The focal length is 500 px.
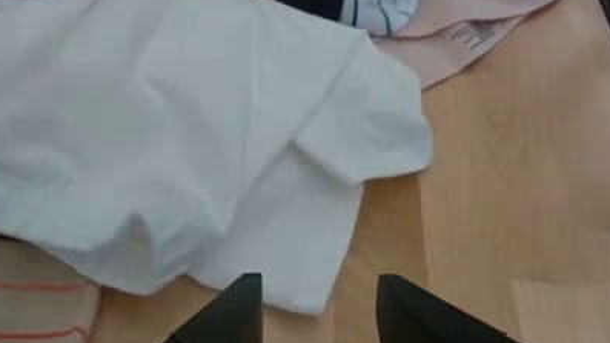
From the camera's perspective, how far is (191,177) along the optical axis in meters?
0.178

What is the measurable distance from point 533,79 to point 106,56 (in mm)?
261

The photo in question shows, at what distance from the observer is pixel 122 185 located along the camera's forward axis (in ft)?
0.539

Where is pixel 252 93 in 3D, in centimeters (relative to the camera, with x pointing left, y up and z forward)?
(2.3, 3.3, 21.6)

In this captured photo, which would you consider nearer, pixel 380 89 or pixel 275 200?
pixel 275 200

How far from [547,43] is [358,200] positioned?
8.48 inches

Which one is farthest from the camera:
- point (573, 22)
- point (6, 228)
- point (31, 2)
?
point (573, 22)

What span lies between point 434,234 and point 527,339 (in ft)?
0.200

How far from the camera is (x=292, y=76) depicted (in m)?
0.233

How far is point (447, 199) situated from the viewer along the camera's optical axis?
0.254 m

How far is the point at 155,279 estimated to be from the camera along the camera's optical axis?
0.163 metres

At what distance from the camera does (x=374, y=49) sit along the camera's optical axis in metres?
0.276

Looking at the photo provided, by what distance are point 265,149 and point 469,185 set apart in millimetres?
118

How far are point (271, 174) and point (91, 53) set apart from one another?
0.082m

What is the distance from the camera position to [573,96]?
0.326 metres

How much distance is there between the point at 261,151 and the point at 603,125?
0.756ft

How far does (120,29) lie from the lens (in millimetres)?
196

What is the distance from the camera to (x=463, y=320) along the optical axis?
0.268ft

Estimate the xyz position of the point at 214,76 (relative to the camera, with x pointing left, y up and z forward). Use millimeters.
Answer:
(38, 39, 207)

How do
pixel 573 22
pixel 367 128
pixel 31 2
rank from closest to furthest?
pixel 31 2 < pixel 367 128 < pixel 573 22

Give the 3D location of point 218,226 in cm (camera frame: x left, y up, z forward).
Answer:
(3.0, -1.9, 17.2)

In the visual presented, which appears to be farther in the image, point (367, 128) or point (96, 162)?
point (367, 128)

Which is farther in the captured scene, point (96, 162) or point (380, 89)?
point (380, 89)
